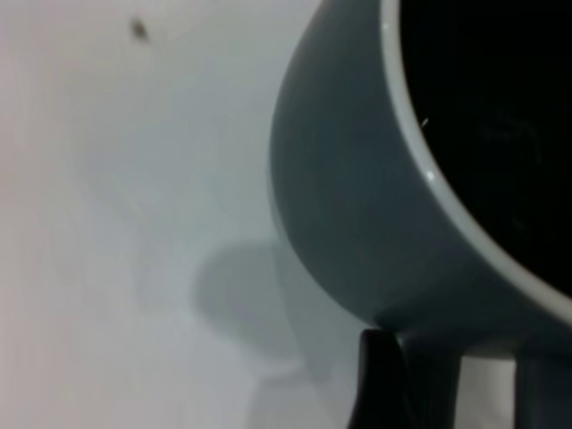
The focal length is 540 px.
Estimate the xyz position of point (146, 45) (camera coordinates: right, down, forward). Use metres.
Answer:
(-0.042, -0.054, 0.171)

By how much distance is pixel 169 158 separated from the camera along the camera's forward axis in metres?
0.168

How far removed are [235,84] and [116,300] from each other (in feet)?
0.250

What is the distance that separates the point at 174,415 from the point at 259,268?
1.94 inches

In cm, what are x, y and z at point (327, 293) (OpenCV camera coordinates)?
(1.4, 2.2, 16.1)

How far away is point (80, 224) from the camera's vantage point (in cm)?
16.2

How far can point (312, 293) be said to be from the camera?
17.0 cm

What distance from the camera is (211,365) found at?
0.536 feet

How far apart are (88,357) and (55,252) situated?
0.105 feet

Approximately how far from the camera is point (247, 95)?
0.571 ft

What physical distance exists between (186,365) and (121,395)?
0.020 m

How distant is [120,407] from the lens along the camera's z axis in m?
0.159

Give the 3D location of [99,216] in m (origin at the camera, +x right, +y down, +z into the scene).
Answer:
(-0.054, -0.001, 0.164)

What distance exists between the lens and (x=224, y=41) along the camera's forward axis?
17.5cm

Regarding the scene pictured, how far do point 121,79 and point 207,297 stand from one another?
0.237 feet

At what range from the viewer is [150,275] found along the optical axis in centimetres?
16.4

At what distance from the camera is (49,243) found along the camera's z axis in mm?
161

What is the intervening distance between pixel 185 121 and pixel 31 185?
0.161ft
